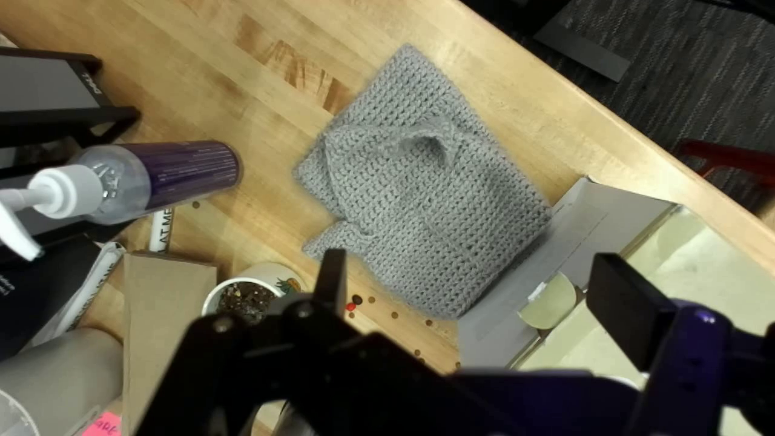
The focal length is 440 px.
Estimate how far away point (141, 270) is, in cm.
40.2
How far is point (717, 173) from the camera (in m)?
1.25
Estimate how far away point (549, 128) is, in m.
0.36
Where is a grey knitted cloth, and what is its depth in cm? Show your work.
Pixel: (407, 170)
Opposite edges: (360, 255), (484, 126)
Size in the image = √((484 − 360)² + (255 − 126)²) = 179 px
Actual size ≈ 14.7 cm
Depth = focal length × actual size ÷ size in the image = 440 × 14.7 ÷ 179 = 36.1 cm
